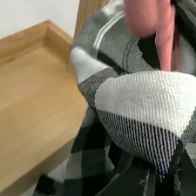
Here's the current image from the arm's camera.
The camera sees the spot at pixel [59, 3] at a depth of 849 mm.
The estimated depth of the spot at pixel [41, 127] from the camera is 584 mm.
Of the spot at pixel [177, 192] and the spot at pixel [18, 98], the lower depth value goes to the spot at pixel [177, 192].
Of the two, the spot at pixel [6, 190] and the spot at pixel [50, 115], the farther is the spot at pixel [50, 115].
